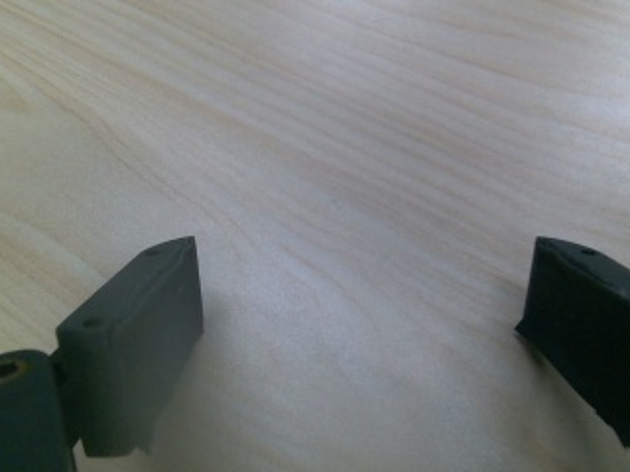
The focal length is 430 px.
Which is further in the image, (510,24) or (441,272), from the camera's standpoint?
(510,24)

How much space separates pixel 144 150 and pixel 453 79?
10.2cm

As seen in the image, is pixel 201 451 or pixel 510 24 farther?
pixel 510 24

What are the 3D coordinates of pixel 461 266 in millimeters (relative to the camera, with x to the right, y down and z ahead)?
(38, 8, 109)

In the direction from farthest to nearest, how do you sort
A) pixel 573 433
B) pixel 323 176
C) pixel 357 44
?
1. pixel 357 44
2. pixel 323 176
3. pixel 573 433

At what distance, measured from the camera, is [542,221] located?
4.50 inches

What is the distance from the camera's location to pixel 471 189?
4.72 inches

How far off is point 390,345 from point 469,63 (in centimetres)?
10.3

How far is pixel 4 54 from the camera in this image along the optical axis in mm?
153

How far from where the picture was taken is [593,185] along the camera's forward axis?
0.120 m

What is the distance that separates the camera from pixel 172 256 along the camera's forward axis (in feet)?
0.265

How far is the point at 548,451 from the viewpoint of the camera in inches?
3.46

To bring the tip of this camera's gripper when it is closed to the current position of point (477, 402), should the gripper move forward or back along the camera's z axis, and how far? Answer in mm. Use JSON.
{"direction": "back", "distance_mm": 19}

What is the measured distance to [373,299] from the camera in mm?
105

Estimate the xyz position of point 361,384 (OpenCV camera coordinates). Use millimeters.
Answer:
(10, 33, 96)

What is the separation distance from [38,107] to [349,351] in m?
0.126

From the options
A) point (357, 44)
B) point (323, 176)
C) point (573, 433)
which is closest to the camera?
point (573, 433)

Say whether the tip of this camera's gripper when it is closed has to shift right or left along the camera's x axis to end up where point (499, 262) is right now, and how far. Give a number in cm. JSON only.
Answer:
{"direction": "right", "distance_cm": 3.6}

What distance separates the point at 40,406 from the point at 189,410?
4.6 centimetres

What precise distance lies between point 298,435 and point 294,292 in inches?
1.29

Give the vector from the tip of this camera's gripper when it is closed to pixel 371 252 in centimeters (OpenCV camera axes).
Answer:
(0.3, -0.2, -0.1)

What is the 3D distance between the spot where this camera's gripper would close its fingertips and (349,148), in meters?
0.036

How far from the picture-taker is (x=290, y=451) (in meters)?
0.090

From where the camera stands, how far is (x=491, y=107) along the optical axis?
0.444ft

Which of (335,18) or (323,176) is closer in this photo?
(323,176)

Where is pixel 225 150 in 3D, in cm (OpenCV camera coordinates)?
(-2.7, -2.6, 12.9)

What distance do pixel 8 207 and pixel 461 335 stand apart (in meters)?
0.126
